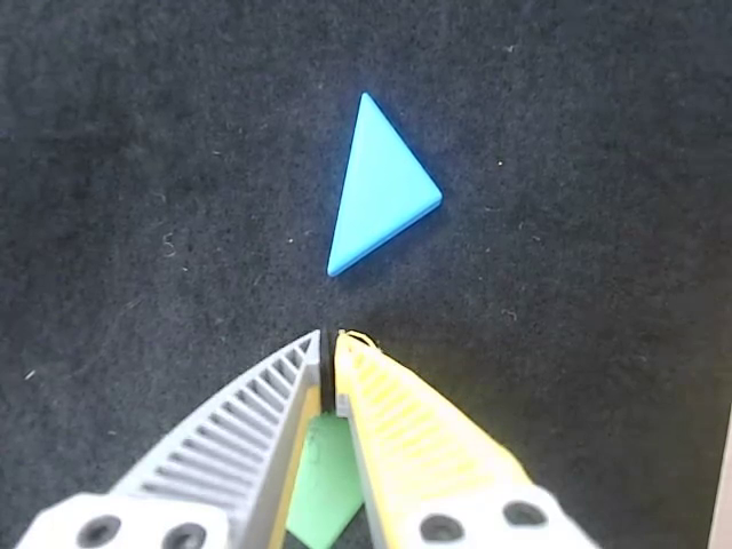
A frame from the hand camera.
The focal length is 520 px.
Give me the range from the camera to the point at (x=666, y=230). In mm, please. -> Approx. 128 millimetres
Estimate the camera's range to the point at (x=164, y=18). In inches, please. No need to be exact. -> Approx. 6 inches
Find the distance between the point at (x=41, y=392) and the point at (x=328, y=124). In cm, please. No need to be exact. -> Approx. 10 centimetres
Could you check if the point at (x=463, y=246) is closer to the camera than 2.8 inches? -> No
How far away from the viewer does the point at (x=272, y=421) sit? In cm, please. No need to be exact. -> Approx. 10 centimetres
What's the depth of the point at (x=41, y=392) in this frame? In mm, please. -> Approx. 139 millimetres
